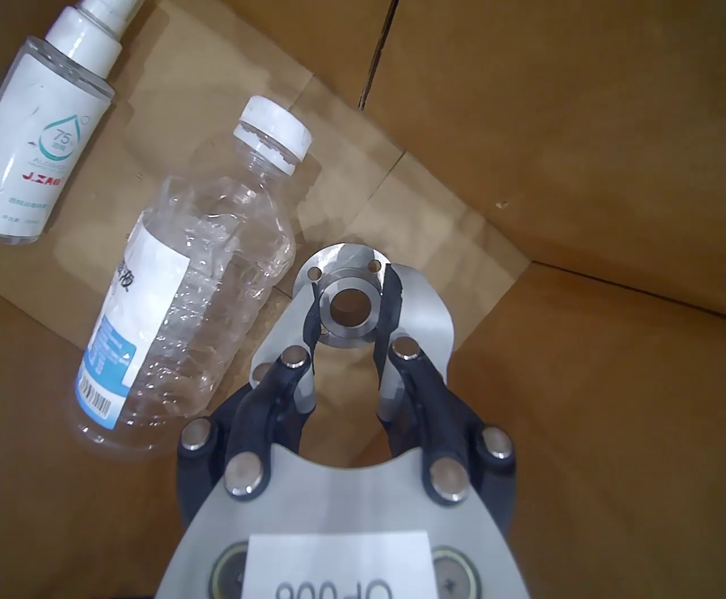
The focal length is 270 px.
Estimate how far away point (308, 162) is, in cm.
14.0
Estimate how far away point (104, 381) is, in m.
0.113
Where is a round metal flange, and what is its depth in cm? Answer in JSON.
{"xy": [341, 267], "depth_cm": 13.4}
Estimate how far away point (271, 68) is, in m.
0.126
